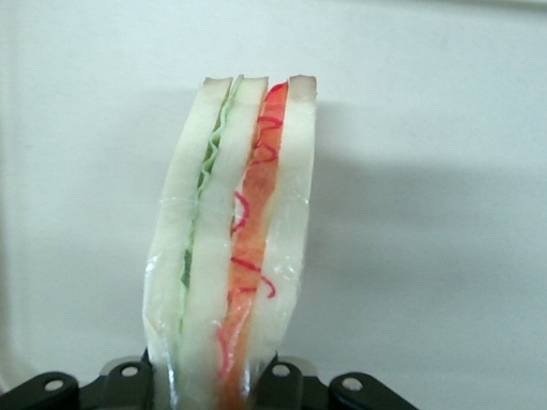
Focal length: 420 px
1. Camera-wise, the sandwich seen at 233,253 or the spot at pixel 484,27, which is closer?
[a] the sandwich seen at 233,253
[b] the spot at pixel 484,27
a
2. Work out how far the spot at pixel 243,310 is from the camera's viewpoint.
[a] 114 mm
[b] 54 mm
a
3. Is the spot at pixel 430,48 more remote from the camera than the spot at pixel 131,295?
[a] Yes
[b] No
b
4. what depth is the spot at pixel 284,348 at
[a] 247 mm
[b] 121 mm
a
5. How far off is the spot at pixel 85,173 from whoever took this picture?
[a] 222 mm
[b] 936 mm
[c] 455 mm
a
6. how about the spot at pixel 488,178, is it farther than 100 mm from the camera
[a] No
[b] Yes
b
